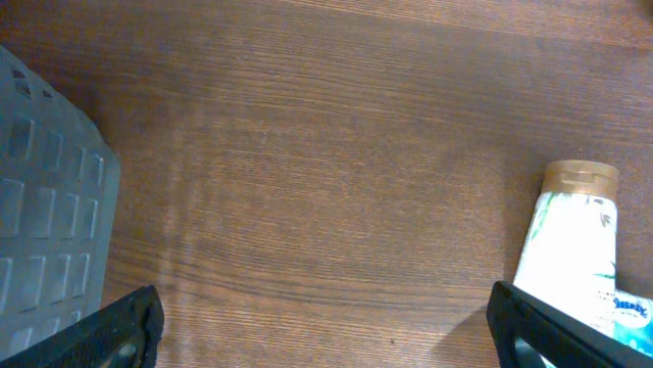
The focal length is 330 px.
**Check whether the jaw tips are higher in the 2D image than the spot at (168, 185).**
no

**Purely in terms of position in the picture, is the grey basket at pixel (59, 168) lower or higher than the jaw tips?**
higher

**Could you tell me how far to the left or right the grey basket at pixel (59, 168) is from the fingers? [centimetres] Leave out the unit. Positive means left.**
16.3

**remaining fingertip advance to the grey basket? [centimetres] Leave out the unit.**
11.2

